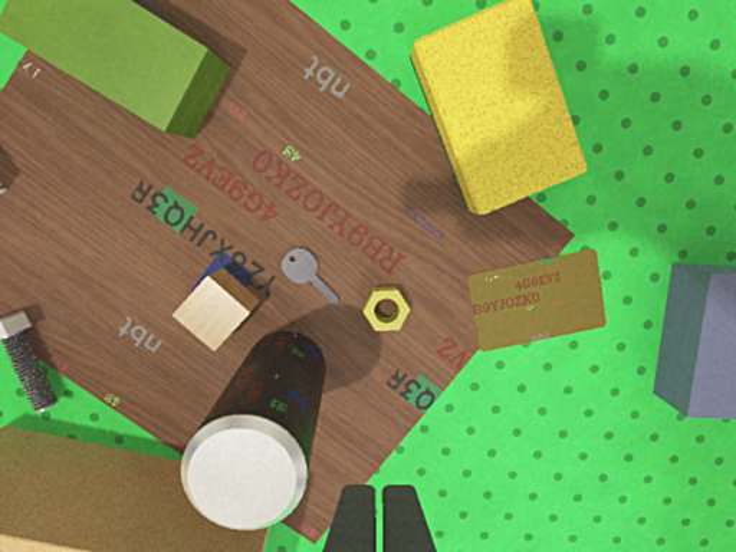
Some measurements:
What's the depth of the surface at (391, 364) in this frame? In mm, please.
About 345 millimeters from the camera.
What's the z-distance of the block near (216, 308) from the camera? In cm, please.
The block near (216, 308) sits about 30.3 centimeters away.
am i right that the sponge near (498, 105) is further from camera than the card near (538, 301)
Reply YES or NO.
NO
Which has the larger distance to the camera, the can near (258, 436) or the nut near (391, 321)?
The nut, by depth.
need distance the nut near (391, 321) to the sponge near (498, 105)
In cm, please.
roughly 14.3 centimeters
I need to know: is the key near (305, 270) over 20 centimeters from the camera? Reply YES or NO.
YES
